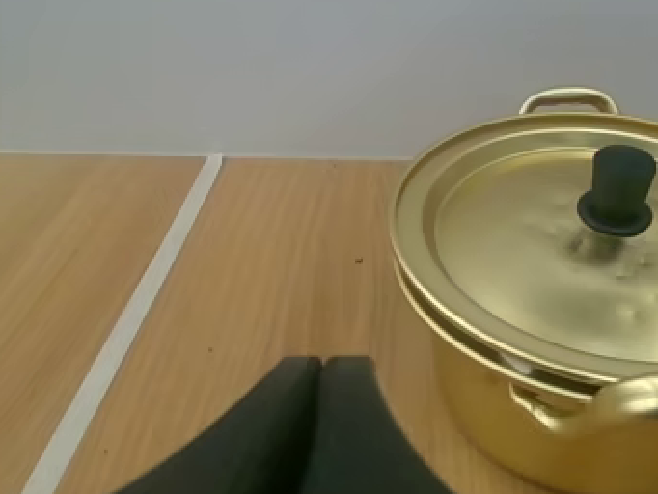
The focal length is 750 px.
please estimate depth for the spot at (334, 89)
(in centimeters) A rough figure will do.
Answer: 48 centimeters
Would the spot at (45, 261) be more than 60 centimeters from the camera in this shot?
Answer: no
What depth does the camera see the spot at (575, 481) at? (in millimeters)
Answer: 259 millimeters
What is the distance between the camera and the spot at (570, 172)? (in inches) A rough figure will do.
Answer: 13 inches
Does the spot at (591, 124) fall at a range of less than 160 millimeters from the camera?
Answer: no
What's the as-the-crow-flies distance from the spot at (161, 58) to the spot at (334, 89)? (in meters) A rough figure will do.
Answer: 0.11 meters
